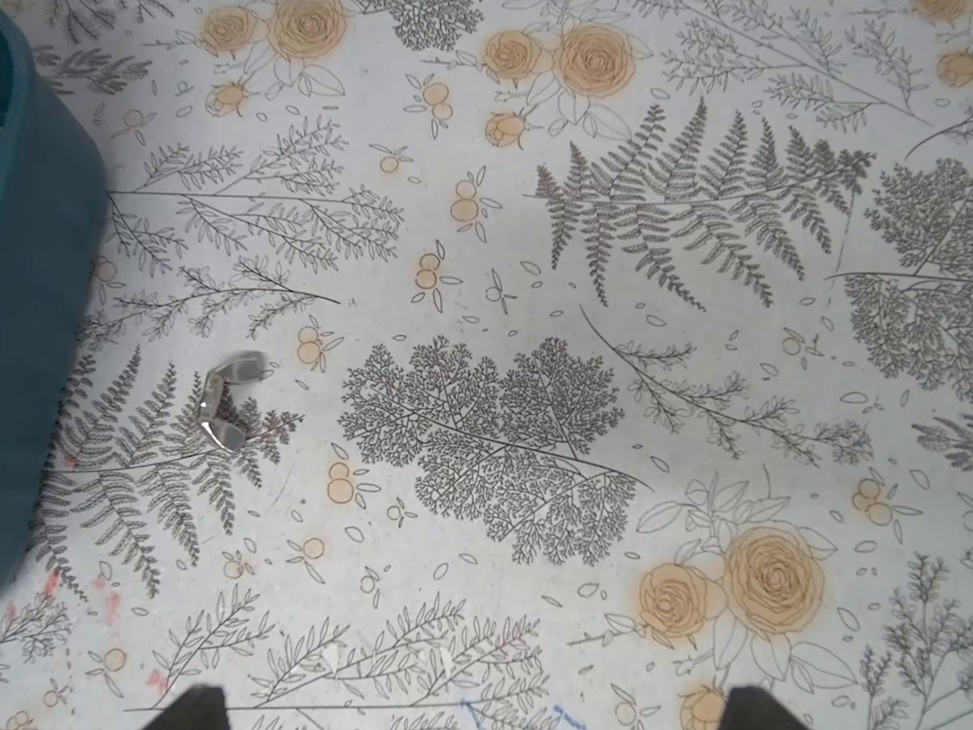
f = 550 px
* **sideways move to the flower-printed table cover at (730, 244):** right by 114 millimetres
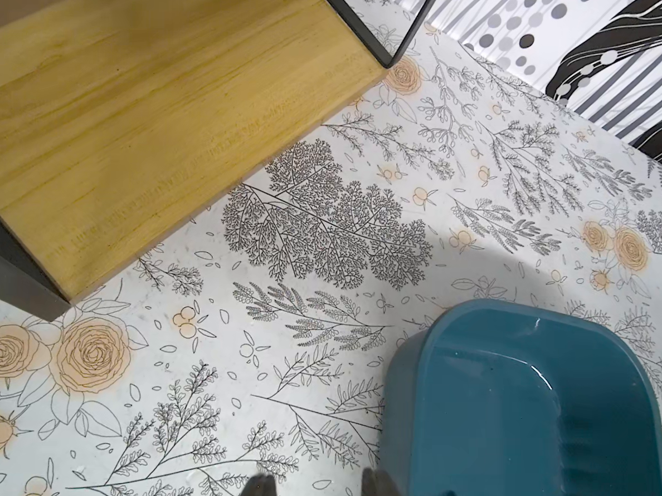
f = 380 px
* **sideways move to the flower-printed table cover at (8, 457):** left by 151 millimetres
